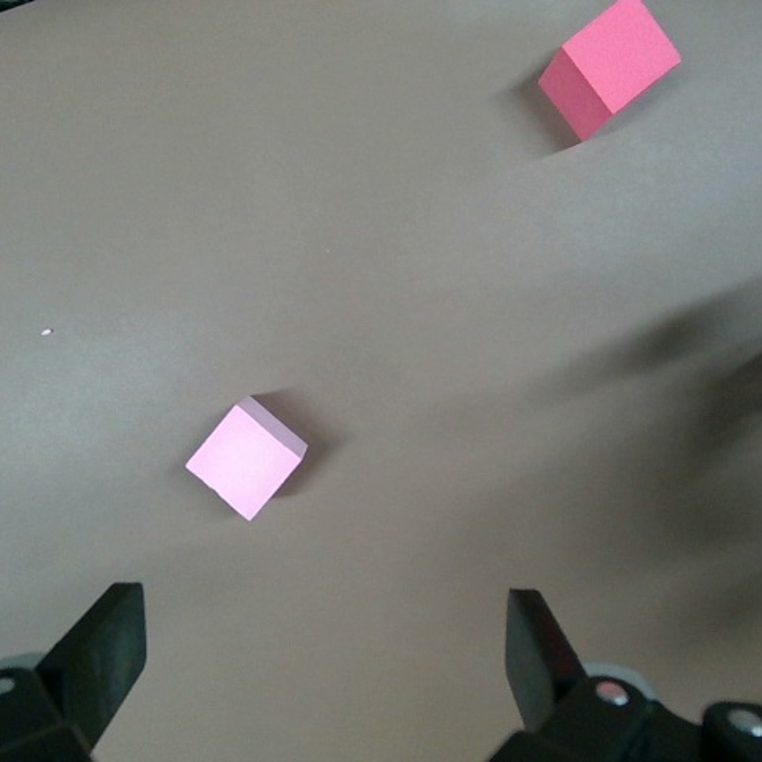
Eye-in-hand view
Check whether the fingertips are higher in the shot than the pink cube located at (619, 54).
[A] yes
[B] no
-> B
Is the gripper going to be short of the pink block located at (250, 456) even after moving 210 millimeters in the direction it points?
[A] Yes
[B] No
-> A
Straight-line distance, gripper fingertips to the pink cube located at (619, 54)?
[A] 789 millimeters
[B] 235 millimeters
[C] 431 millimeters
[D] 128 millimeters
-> C
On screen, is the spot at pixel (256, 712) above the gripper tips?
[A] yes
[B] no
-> B
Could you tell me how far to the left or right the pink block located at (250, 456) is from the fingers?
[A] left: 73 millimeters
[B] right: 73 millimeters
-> A
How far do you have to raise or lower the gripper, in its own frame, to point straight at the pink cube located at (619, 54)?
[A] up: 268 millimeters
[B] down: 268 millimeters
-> A
